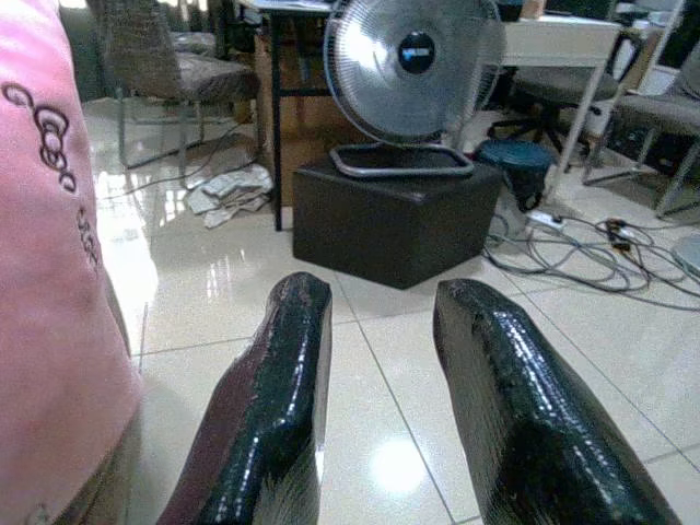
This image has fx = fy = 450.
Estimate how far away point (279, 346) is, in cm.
6.8
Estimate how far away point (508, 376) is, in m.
0.065
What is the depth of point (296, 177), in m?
1.180
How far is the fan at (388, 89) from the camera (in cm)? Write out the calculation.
Actual span ≈ 39.2 cm
Opposite edges: (330, 89), (491, 89)
Span in the image = 491 − 330 = 161 px
Distance = focal length × actual span ÷ span in the image = 450 × 39.2 ÷ 161 = 109.6 cm
